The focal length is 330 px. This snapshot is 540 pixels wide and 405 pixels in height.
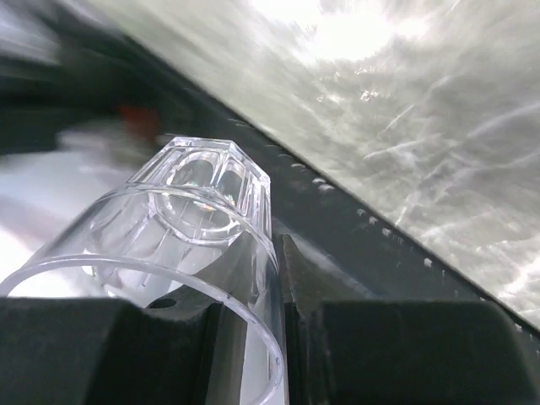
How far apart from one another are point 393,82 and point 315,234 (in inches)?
5.41

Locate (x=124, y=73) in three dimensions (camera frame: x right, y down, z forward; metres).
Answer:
(-0.132, -0.110, 0.285)

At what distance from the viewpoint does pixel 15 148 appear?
0.717ft

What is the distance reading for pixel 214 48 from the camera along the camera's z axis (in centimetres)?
25.0

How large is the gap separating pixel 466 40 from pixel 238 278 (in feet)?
0.587

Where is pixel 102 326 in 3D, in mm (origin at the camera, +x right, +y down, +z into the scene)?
(-17, 12, 32)

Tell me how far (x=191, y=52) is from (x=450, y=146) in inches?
7.97

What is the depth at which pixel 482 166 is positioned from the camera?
0.205 meters

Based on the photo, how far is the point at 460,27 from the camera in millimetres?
177

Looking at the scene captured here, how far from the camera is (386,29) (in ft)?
0.632

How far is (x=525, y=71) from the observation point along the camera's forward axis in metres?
0.174

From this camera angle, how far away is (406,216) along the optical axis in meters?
0.244

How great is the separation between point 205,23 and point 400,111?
0.154 meters

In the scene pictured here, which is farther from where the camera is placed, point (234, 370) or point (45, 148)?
point (45, 148)

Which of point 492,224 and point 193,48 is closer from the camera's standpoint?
point 492,224

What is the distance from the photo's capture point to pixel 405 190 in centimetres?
23.5

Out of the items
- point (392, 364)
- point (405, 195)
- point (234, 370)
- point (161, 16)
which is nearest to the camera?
point (392, 364)
